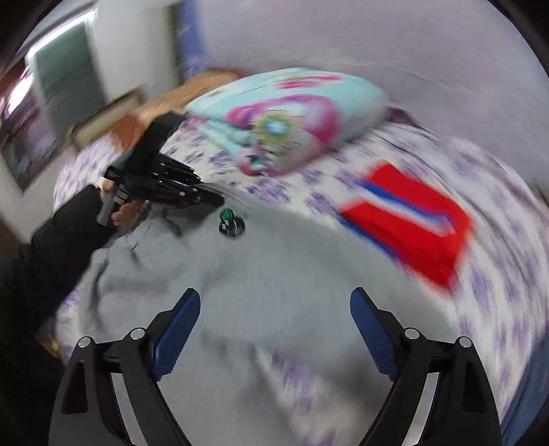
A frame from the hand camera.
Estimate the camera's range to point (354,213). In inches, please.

It's roughly 11.5 inches from the lens.

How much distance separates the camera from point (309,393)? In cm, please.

I'd say 16.8 centimeters.

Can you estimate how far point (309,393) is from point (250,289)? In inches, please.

Close to 5.5 inches.

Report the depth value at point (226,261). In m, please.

About 0.268 meters.

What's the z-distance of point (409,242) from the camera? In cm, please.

It's about 25.4 centimeters away.

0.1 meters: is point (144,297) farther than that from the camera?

yes

